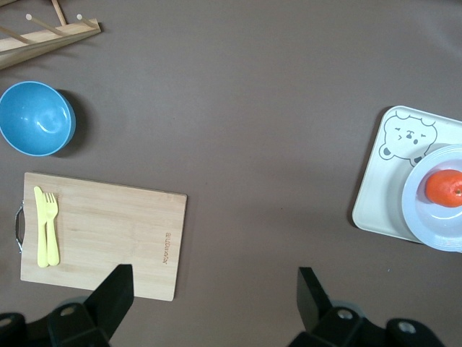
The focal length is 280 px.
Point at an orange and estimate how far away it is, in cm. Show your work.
Position in the image: (443, 187)
Edge pixels: (443, 170), (443, 205)
Apparent size = 205 - 170 = 35 px
Real size ≈ 7.2 cm
Depth = focal length × real size / apparent size = 280 × 7.2 / 35 = 57.6 cm
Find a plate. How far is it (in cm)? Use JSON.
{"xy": [435, 224], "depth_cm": 60.8}
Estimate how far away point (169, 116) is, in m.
0.565
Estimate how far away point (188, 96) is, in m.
0.560
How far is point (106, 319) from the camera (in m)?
0.122
